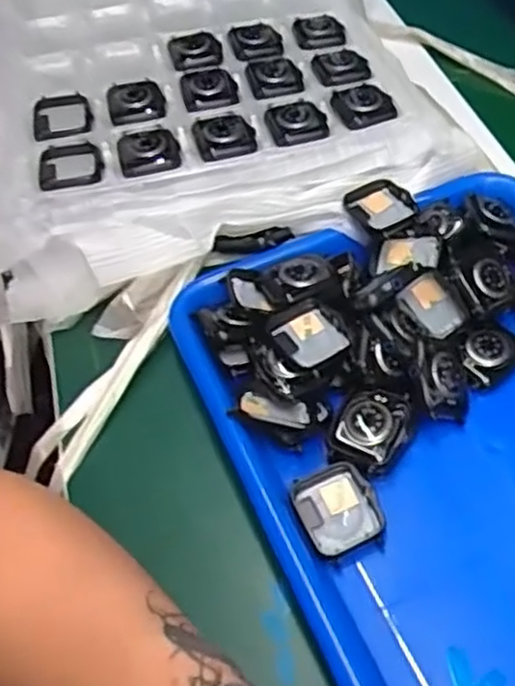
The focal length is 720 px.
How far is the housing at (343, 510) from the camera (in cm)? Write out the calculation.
Endpoints: (319, 471), (357, 548)
Real span ≈ 4.3 cm
Span in pixels = √((357 − 319)² + (548 − 471)²) = 86 px
Depth = focal length × real span / span in pixels = 720 × 4.3 / 86 = 36.0 cm
